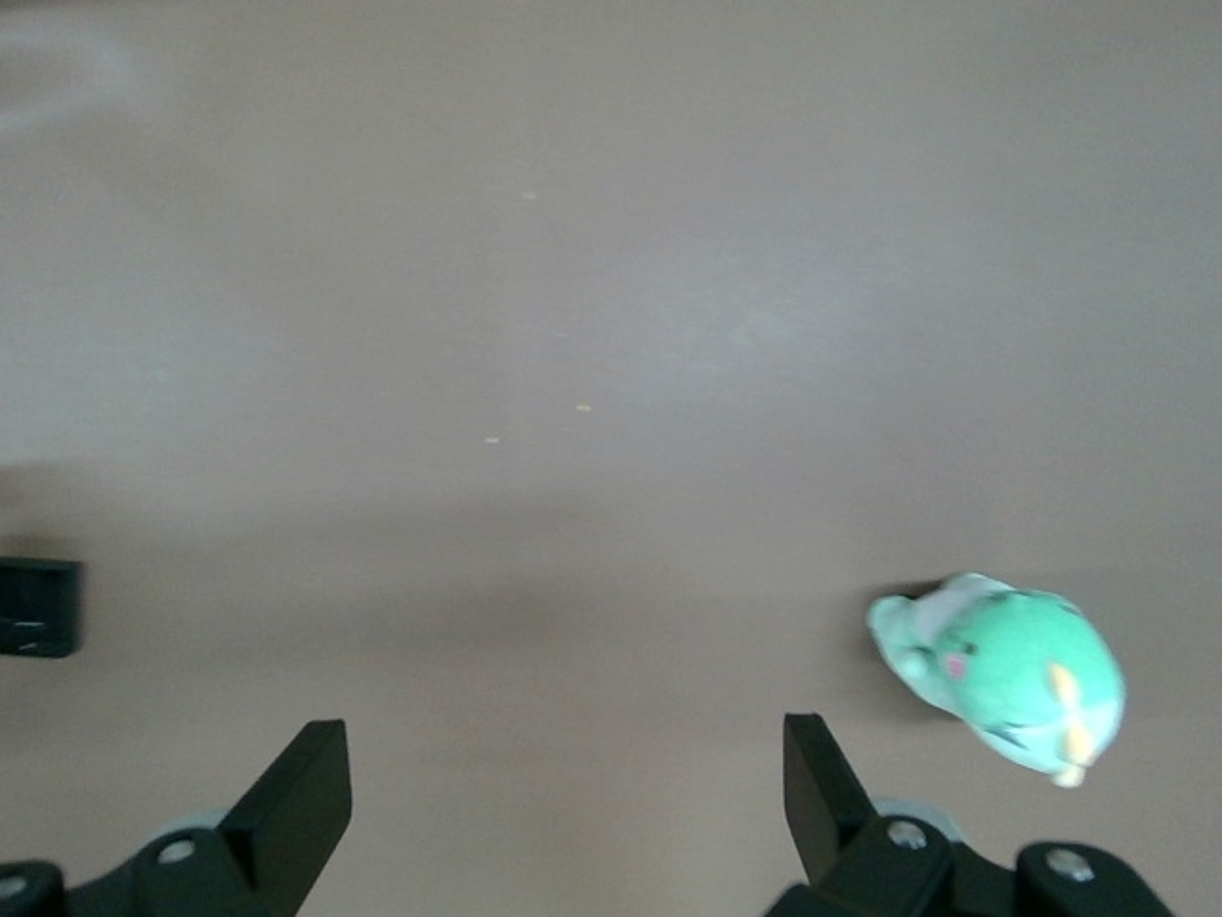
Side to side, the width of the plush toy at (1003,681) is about 10.0 cm.
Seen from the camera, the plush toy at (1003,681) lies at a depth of 44.7 cm.
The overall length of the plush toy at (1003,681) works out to 15.7 cm.
